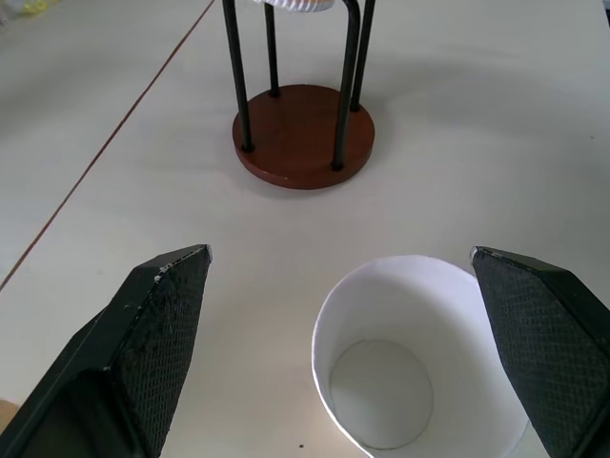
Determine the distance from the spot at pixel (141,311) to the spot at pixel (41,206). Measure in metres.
~0.231m
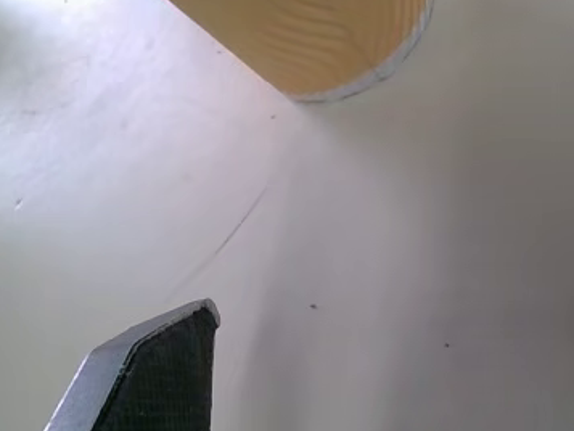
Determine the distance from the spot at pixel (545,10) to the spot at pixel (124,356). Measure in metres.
~0.116m
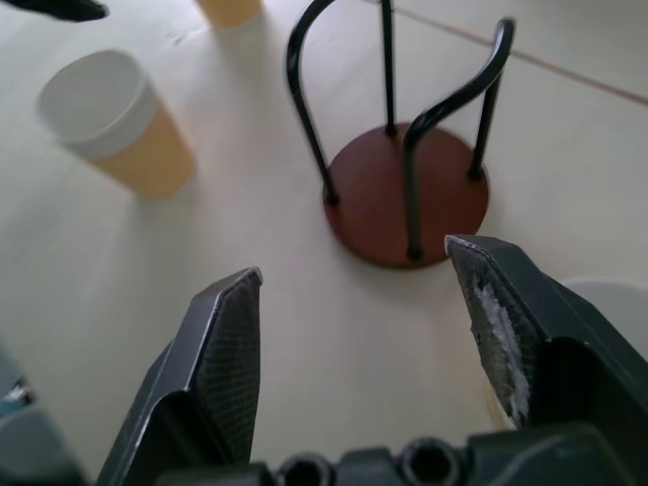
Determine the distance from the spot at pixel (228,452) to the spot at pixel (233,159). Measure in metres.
~0.244m
